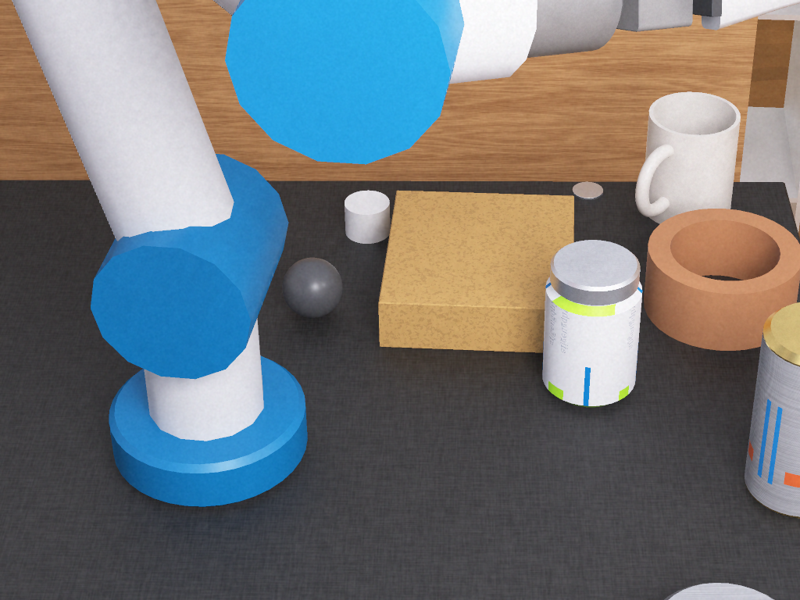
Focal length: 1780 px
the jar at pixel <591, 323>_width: 0.06 m
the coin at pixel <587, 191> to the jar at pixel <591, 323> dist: 0.28 m
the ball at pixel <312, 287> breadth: 0.04 m
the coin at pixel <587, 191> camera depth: 1.39 m
